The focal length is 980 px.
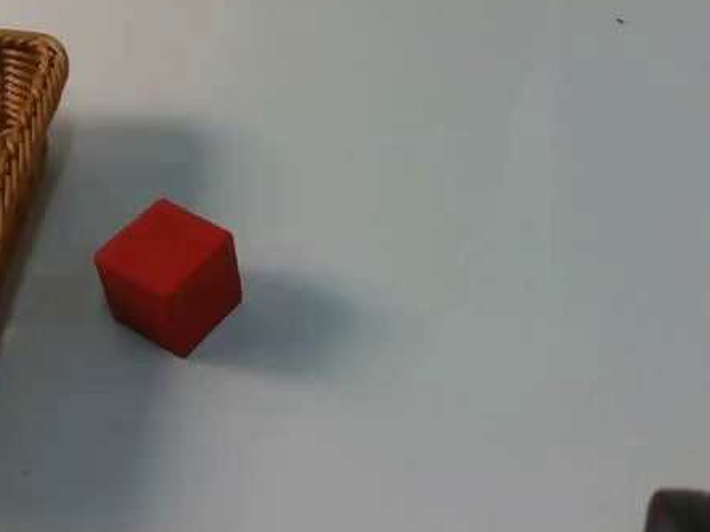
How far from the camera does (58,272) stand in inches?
21.08

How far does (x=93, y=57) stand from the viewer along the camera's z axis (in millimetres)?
671

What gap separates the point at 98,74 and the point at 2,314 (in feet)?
0.69

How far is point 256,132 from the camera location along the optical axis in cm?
61.4

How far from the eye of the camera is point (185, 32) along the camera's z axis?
688 mm

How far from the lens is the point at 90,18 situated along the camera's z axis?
0.70 meters

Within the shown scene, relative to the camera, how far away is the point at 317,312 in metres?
0.51

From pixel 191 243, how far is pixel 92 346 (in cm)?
7.9

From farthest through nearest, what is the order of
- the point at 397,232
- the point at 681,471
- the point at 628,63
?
the point at 628,63, the point at 397,232, the point at 681,471

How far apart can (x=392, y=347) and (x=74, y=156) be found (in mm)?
243

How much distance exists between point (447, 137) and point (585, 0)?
0.18 meters

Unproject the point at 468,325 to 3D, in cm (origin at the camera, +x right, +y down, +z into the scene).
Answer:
(5.8, 3.1, 50.4)

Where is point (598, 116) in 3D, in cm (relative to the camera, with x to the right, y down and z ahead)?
(15.1, -9.3, 61.6)

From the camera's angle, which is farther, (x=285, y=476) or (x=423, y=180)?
(x=423, y=180)

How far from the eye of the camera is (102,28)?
693mm

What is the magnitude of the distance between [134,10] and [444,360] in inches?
14.86

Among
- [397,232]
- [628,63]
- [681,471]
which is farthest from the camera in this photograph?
[628,63]

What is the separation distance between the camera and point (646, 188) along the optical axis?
57.1 cm

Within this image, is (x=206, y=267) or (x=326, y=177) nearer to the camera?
(x=206, y=267)

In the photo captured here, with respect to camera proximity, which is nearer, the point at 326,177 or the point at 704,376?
the point at 704,376

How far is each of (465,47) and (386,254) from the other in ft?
0.66

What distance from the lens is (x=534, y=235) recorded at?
1.795 feet

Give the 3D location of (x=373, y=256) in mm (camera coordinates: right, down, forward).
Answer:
(10, -5, 539)
